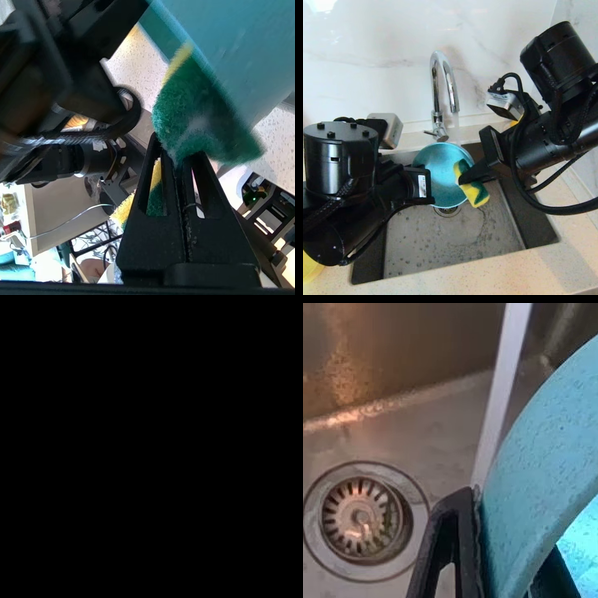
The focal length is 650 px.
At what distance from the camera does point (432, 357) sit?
0.593 m

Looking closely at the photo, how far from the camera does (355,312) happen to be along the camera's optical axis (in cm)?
50.2

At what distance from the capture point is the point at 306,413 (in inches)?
22.81

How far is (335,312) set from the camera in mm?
492

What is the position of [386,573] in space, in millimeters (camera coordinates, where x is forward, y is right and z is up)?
(553, -55, -108)

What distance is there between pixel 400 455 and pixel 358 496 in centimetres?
5.7

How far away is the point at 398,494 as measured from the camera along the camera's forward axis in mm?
586

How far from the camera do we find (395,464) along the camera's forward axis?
23.54 inches

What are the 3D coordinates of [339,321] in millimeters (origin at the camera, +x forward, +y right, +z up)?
(503, -83, 96)

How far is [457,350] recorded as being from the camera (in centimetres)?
59.9

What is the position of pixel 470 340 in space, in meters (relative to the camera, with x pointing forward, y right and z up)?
(0.593, 0.019, 0.095)

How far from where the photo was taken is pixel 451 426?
0.628m

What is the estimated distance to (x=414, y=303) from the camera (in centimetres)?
52.0
